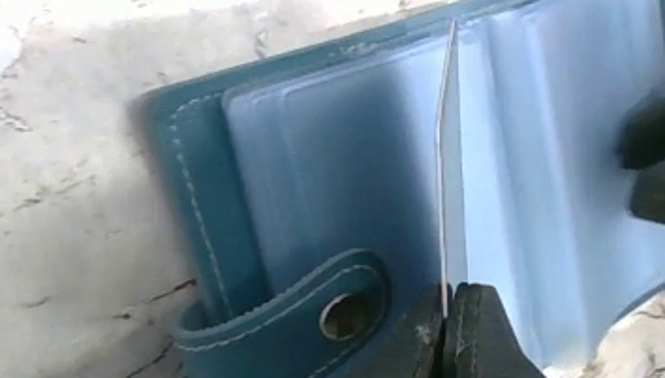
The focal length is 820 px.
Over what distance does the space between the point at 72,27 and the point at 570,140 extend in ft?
0.394

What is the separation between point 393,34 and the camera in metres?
0.179

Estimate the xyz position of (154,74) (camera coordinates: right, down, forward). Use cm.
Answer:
(-3.1, -2.1, 15.8)

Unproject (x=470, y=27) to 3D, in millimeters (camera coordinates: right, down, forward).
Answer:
(32, -38, 189)

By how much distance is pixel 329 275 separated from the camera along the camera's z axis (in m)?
0.159

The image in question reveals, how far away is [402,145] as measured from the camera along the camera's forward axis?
0.582ft

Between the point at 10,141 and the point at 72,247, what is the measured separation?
0.021m

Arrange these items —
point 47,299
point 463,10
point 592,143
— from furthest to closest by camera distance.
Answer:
point 592,143
point 463,10
point 47,299

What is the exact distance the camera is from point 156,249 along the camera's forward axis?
162 mm

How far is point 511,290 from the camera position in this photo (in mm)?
202

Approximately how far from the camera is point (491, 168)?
194mm

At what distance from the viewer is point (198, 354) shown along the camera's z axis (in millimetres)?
149

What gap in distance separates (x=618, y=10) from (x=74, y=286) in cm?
15.0

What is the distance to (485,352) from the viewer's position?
0.103 m

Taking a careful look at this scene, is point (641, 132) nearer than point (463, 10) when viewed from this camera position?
No

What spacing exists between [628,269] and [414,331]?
13.7 centimetres

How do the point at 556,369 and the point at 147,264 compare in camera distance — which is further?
the point at 556,369

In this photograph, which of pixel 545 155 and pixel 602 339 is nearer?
pixel 545 155

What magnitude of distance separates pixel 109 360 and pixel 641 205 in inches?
4.95

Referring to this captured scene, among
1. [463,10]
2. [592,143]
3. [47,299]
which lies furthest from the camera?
[592,143]

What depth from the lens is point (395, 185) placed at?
177 mm

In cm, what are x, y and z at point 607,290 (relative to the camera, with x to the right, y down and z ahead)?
(7.9, 2.9, 22.4)
